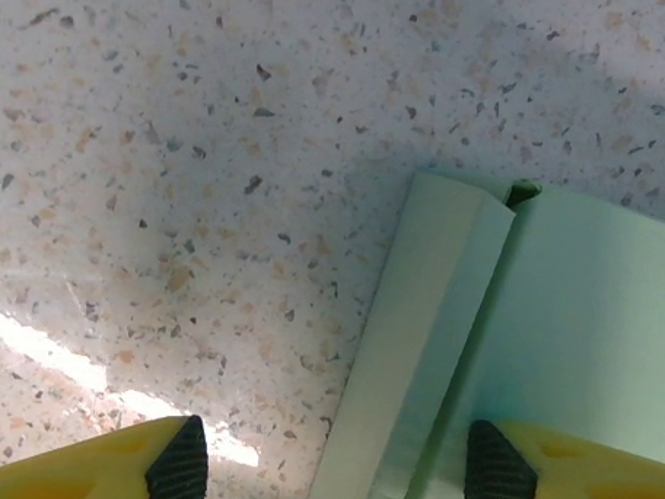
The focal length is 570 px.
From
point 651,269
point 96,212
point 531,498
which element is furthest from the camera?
point 96,212

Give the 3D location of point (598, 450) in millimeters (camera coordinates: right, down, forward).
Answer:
(36, 27, 76)

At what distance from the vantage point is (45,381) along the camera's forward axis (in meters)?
0.116

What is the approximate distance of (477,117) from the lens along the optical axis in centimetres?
11.9

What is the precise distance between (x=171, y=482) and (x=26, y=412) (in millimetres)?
58

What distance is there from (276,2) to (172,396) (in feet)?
0.273

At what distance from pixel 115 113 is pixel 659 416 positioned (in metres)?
0.111

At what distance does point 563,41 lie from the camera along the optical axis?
0.389 ft

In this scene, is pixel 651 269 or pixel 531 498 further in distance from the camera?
pixel 651 269

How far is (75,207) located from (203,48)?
3.9 centimetres

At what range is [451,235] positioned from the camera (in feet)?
0.291

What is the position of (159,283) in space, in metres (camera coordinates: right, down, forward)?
(-0.035, 0.007, 0.116)

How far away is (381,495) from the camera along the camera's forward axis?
0.091m

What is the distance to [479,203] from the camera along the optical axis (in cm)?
8.2

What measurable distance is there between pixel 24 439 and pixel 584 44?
0.145 metres

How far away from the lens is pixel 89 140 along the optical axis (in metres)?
0.107

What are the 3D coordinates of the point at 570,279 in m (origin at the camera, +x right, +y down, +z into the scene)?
(0.037, 0.005, 0.088)

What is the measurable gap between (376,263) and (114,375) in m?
0.060

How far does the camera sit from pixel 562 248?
8.6 cm

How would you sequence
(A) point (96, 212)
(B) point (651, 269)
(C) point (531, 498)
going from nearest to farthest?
(C) point (531, 498)
(B) point (651, 269)
(A) point (96, 212)

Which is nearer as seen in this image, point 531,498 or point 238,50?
point 531,498

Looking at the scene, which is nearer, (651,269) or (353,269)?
(651,269)

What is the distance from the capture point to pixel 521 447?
0.252 feet
